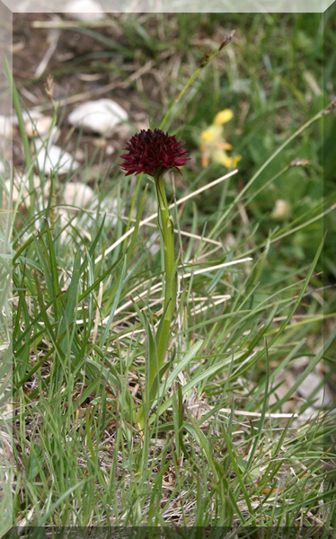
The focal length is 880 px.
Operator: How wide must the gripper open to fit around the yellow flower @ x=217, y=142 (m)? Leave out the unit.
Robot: 0.019
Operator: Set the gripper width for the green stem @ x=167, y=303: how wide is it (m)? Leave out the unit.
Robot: 0.004
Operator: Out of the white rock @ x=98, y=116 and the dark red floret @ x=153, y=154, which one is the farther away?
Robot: white rock
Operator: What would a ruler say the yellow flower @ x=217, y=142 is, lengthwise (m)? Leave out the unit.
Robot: 0.032
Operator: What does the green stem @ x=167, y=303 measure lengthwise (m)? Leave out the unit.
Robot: 0.096
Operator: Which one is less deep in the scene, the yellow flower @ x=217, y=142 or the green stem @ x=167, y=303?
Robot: green stem
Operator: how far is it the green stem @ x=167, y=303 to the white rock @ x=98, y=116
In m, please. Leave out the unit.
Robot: 0.285
